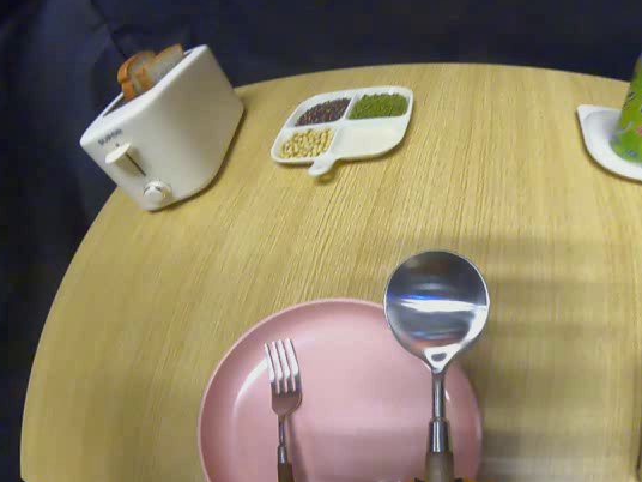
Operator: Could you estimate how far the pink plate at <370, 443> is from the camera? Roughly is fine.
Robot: 0.23 m
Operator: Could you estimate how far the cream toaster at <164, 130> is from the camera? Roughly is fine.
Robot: 0.39 m
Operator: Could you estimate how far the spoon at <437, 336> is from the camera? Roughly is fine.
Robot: 0.15 m
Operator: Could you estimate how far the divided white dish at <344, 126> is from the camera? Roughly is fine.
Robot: 0.45 m
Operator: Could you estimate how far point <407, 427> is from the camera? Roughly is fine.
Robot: 0.23 m
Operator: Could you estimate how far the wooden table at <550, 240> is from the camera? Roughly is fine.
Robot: 0.29 m
